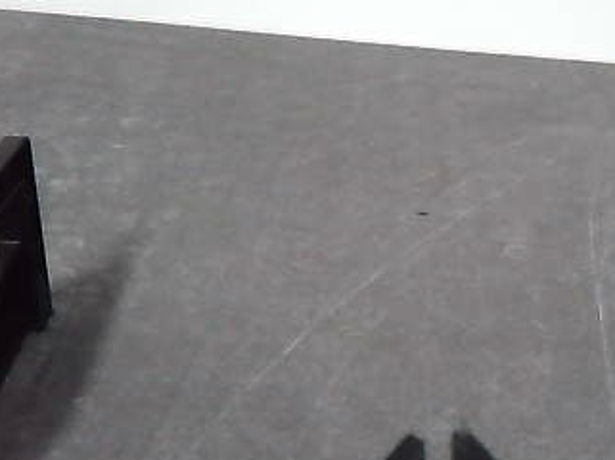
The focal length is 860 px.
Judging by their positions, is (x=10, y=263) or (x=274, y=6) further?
(x=274, y=6)

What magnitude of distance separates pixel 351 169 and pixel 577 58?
0.29 metres

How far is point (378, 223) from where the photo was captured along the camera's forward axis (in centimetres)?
44.9

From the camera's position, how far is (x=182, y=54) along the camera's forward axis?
66.1 centimetres

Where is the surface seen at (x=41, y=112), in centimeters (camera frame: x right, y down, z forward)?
(-15.7, -7.0, 55.0)

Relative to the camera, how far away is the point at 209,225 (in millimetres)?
439

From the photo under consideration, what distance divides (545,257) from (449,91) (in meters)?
0.24

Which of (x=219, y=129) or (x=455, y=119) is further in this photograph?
(x=455, y=119)

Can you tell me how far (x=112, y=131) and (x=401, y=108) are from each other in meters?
0.19

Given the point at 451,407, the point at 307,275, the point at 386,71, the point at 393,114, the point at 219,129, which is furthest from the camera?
the point at 386,71

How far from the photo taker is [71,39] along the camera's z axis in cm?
67.0

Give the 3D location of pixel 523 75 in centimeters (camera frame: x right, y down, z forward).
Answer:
(17.1, -12.3, 67.2)

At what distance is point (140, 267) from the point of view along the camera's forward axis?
404 millimetres

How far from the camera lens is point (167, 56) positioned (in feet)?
2.15

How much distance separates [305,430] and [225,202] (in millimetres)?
177

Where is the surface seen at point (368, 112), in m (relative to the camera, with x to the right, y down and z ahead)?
(0.041, -0.080, 0.584)

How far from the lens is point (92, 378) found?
0.34 metres

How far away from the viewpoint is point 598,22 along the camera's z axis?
67.7cm

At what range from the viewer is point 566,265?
0.42 metres

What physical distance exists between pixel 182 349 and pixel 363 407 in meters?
0.08

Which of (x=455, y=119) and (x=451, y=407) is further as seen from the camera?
(x=455, y=119)

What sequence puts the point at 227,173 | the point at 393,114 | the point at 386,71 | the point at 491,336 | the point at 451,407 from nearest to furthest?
the point at 451,407 < the point at 491,336 < the point at 227,173 < the point at 393,114 < the point at 386,71
